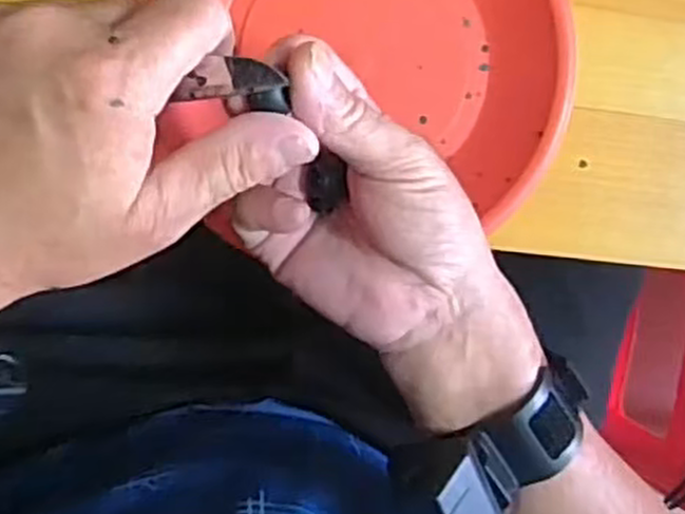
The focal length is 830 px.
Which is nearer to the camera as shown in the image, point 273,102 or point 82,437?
point 273,102

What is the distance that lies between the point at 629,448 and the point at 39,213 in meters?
0.649

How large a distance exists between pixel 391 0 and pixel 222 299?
0.206 metres

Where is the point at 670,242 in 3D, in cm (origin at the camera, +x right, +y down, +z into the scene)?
(17.2, -0.8, 41.7)

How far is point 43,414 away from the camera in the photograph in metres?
0.464

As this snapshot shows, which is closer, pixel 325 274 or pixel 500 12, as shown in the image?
pixel 325 274

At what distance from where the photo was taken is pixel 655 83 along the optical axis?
40.1 centimetres

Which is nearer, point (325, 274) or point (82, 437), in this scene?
point (325, 274)

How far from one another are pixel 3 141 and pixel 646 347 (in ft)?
2.151

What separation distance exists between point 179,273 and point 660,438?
1.550 ft

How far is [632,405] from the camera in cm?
78.1

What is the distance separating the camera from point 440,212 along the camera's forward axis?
1.022 feet

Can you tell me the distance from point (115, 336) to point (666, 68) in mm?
329

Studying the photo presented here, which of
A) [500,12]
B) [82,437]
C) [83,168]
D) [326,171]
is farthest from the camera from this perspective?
[82,437]

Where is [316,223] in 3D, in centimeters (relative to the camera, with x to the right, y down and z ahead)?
(-0.9, -1.4, 34.5)

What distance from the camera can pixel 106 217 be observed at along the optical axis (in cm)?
27.5

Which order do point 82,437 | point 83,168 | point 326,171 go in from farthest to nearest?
point 82,437, point 326,171, point 83,168

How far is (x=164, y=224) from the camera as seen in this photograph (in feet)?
0.938

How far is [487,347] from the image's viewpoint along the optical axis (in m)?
0.336

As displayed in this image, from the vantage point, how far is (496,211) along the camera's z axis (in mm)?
385

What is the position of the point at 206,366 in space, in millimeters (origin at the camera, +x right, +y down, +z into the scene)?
(-77, 63, 503)

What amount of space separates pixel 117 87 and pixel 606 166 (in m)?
0.249

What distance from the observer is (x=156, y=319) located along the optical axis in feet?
1.615
